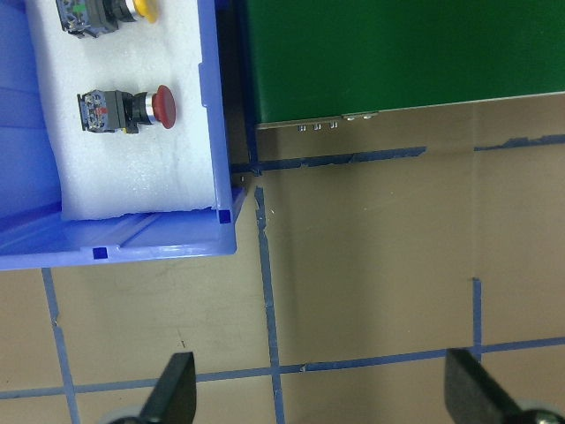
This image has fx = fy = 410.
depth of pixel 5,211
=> Maybe 33.5 centimeters.
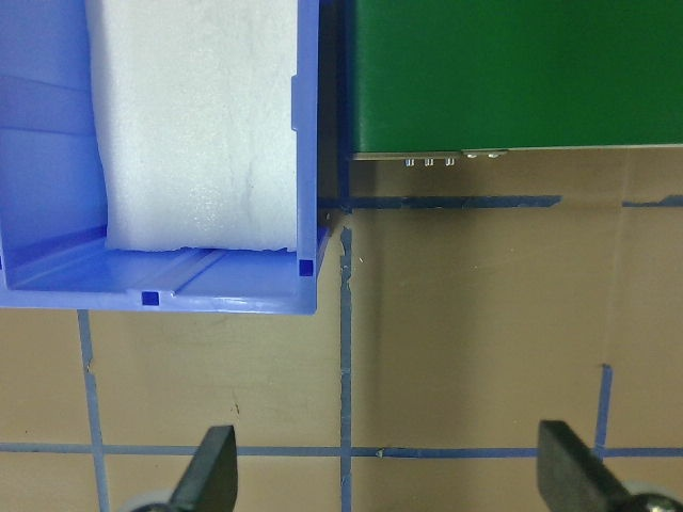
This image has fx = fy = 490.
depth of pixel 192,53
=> Maybe 37.2 centimeters.
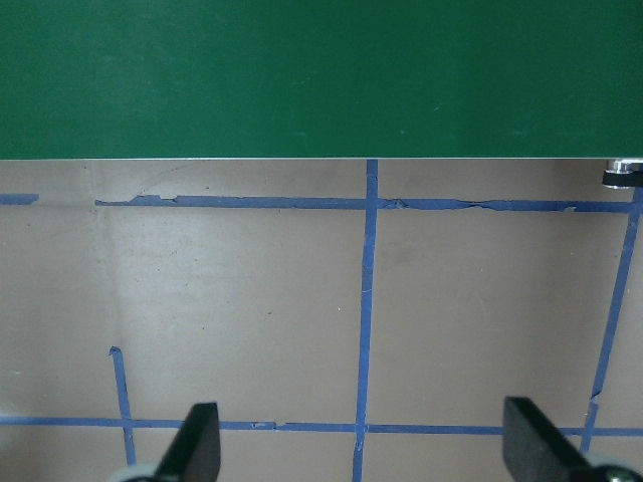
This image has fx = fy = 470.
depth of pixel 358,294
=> Maybe 44.4 centimeters.
